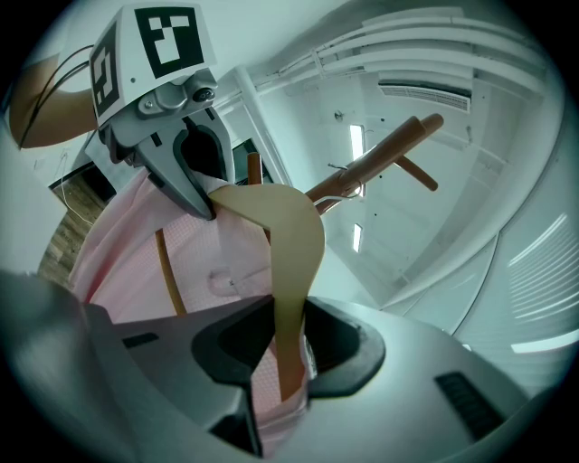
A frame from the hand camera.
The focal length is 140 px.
**Depth-wise, the point at (350,236) or the point at (354,118): which comes first? Answer in a sentence.**
Of the point at (350,236) and the point at (354,118), nearest the camera position is the point at (354,118).

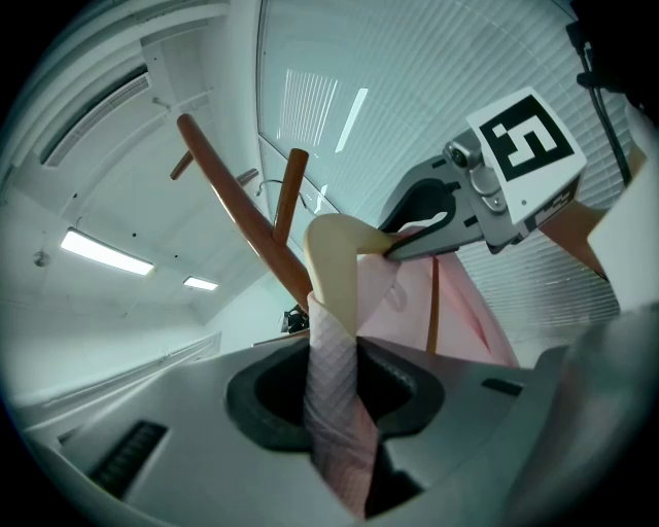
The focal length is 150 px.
**Depth-wise, the point at (189,280) or the point at (377,120): which comes first? Answer in a sentence.**
Of the point at (189,280) and the point at (377,120), nearest the camera position is the point at (377,120).

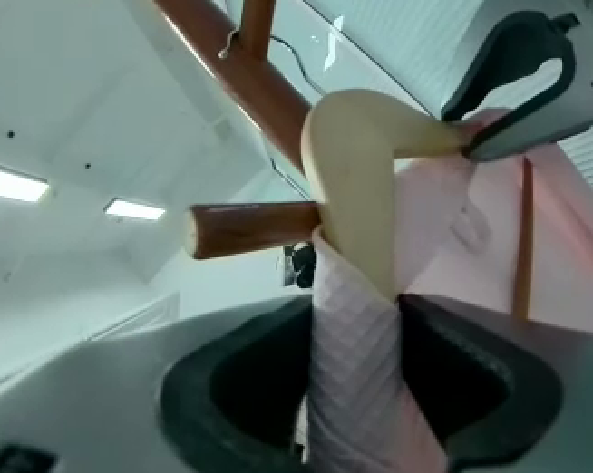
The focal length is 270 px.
**Depth-wise, the point at (171,270) or the point at (369,229): which comes first? Answer in a sentence.**
Of the point at (171,270) and the point at (369,229), nearest the camera position is the point at (369,229).

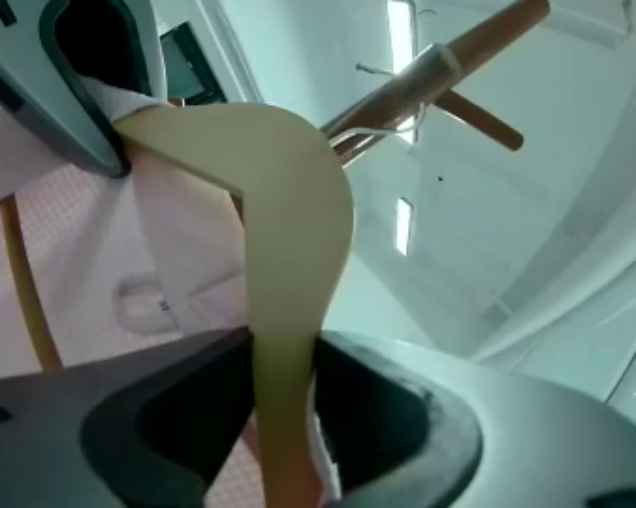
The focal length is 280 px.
**Depth-wise, the point at (324,337) or the point at (206,72): which comes first? Answer in a sentence.**
Of the point at (324,337) and the point at (206,72), nearest the camera position is the point at (324,337).

